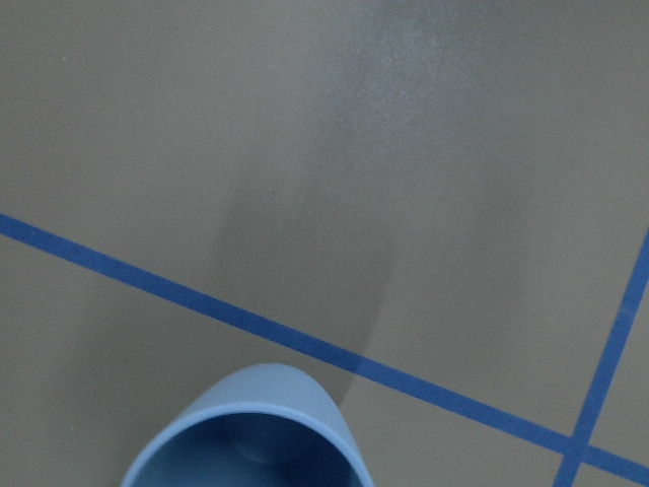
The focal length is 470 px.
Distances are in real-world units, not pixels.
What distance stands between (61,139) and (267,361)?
0.156 metres

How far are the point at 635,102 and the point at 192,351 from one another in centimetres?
27.3

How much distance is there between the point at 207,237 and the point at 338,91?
0.103 meters

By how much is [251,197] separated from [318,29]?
0.315 feet

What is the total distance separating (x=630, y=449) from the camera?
0.252 meters

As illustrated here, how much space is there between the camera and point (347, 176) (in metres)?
0.247

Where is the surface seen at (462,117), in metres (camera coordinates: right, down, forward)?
(0.074, -0.067, 0.251)

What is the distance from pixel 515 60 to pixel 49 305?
0.277 metres

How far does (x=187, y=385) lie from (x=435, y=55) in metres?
0.218

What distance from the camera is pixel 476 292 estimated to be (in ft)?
0.817

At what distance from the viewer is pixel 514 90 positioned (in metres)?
0.252

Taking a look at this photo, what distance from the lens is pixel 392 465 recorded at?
0.246 metres

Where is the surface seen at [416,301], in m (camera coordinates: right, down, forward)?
(0.048, 0.032, 0.248)

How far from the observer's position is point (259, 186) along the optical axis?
0.803 feet

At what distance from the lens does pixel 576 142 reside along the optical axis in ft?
0.830

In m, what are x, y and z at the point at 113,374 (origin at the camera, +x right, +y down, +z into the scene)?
(-0.109, 0.068, 0.240)

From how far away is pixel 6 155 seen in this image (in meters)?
0.239

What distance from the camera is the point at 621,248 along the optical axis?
25.3 cm
